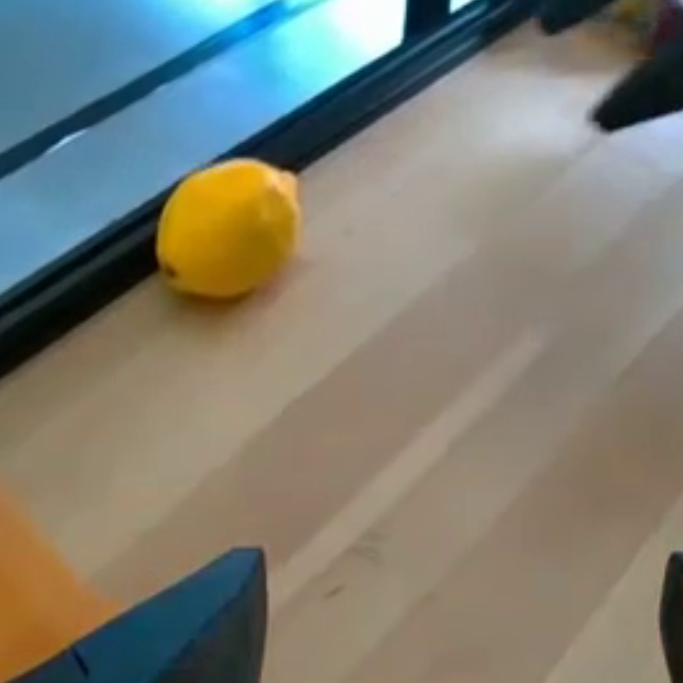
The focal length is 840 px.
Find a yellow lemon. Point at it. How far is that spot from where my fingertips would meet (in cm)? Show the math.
Where the fingertips would meet: pixel (449, 597), depth ≈ 11.0 cm
Yellow lemon: pixel (228, 223), depth ≈ 34.6 cm
Ahead = object depth − fingertip depth = 34.6 − 11.0 = 23.6 cm
Right of the fingertips ≈ -6.9 cm
Down from the fingertips ≈ -11.3 cm
Total distance = √(ahead² + right² + down²) = √(23.6² + (-6.9)² + (-11.3)²) = 27.1 cm
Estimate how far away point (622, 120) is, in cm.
32.3
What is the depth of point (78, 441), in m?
0.326
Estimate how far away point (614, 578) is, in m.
0.300
